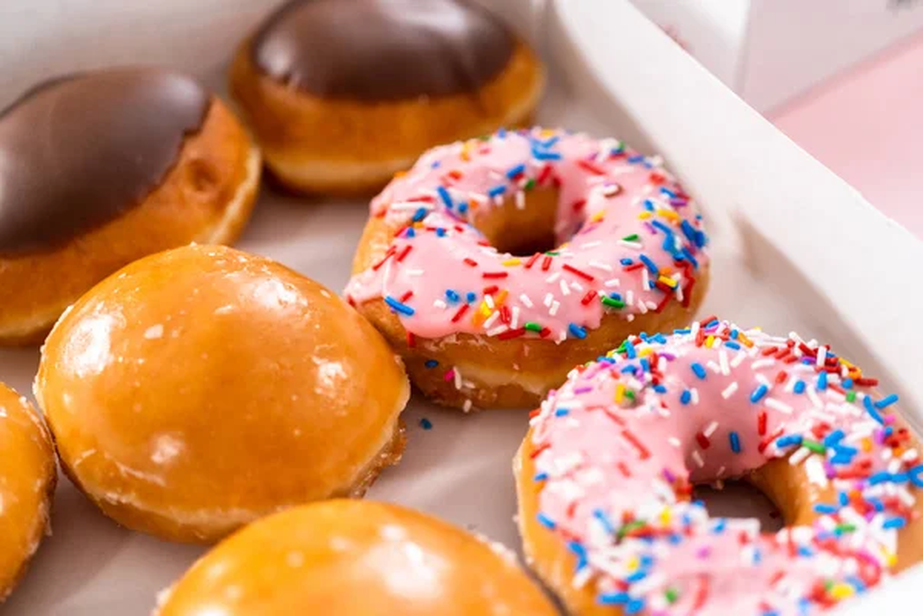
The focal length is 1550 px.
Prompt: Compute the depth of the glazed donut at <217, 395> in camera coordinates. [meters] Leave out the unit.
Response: 0.350

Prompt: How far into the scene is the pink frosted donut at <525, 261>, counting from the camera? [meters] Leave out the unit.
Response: 0.388

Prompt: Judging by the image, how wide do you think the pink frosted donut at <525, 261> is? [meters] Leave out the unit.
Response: 0.090

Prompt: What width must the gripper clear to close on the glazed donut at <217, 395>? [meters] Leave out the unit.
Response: 0.085

